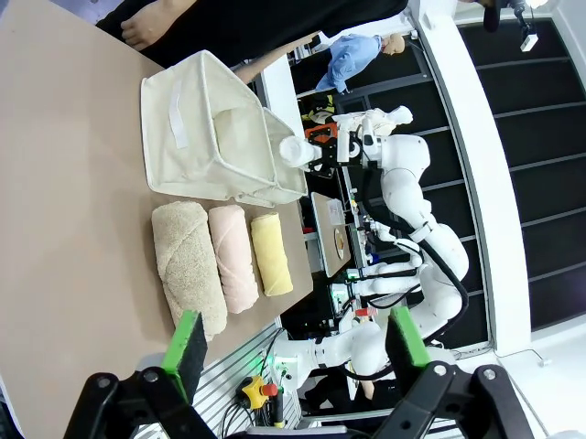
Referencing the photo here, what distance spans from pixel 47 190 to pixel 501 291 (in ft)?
14.308

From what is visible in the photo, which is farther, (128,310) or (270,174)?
(270,174)

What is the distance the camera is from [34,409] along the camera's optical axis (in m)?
0.228

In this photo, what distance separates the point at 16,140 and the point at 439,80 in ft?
14.861

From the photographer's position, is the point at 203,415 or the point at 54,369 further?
the point at 203,415

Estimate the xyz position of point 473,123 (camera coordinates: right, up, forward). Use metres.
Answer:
(2.271, 1.273, 3.610)

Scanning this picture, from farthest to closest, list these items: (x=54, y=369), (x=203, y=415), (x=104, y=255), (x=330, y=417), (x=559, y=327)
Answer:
(x=559, y=327) → (x=330, y=417) → (x=203, y=415) → (x=104, y=255) → (x=54, y=369)

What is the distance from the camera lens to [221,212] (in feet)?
2.114

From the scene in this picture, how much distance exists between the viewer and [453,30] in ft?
11.881

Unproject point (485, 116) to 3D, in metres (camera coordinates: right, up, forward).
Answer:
(2.439, 1.364, 3.558)

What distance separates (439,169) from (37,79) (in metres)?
4.286

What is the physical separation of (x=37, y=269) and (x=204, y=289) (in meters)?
0.243

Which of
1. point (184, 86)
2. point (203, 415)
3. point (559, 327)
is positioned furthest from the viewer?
point (559, 327)

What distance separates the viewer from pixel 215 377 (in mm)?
793

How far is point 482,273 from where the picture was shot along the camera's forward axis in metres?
3.761

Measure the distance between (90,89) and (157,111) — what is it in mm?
131

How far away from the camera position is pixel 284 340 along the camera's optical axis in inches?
47.35

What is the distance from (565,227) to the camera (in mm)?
3295

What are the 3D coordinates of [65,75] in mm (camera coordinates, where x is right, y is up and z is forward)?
(-312, 206, 350)

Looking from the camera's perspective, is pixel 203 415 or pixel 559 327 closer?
pixel 203 415

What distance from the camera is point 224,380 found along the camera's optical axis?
83.3 cm

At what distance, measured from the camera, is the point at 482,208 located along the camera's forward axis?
359.9 cm

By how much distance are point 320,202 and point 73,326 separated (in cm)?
212.1
